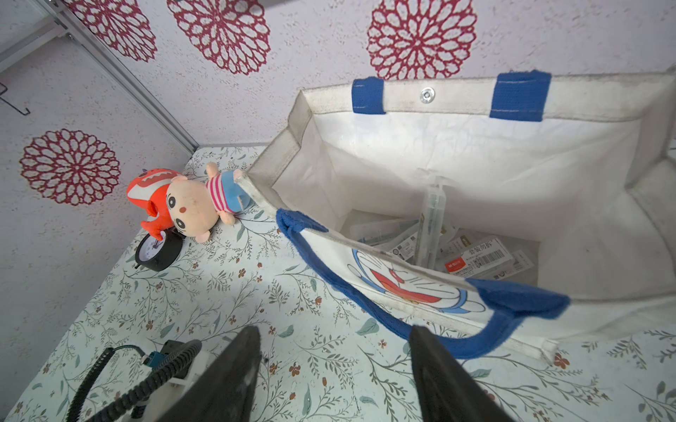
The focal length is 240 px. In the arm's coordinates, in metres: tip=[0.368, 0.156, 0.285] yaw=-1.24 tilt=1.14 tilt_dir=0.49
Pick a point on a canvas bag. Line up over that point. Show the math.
Canvas bag: at (548, 150)
Going straight down, the gripper lands at: (406, 381)
Error right in the picture ~ 0.163 m
Error up in the picture ~ 0.144 m
Picture right, in the arm's axes = (cos(yaw), sin(yaw)) = (cos(-1.24), sin(-1.24)) = (0.325, -0.946)
Picture up, in the arm's axes = (-sin(yaw), cos(yaw)) = (0.946, 0.325)
Move = error right * picture right + error up * picture up = 0.163 * (0.325, -0.946) + 0.144 * (0.946, 0.325) = (0.189, -0.107) m
Target = tip + move = (0.368, 0.156) + (0.189, -0.107) = (0.557, 0.049) m
Length of the move = sqrt(0.189**2 + (-0.107)**2) = 0.217 m
Lined up before the move (within 0.02 m)? 0.217 >= 0.02, so no
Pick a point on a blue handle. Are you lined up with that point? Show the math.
Blue handle: at (515, 301)
Going straight down, the gripper lands at: (406, 381)
Error right in the picture ~ 0.081 m
Error up in the picture ~ 0.022 m
Picture right, in the arm's axes = (cos(yaw), sin(yaw)) = (cos(-1.24), sin(-1.24)) = (0.325, -0.946)
Picture up, in the arm's axes = (-sin(yaw), cos(yaw)) = (0.946, 0.325)
Move = error right * picture right + error up * picture up = 0.081 * (0.325, -0.946) + 0.022 * (0.946, 0.325) = (0.047, -0.069) m
Target = tip + move = (0.368, 0.156) + (0.047, -0.069) = (0.415, 0.087) m
Length of the move = sqrt(0.047**2 + (-0.069)**2) = 0.083 m
Lined up (within 0.02 m)? 0.083 >= 0.02, so no
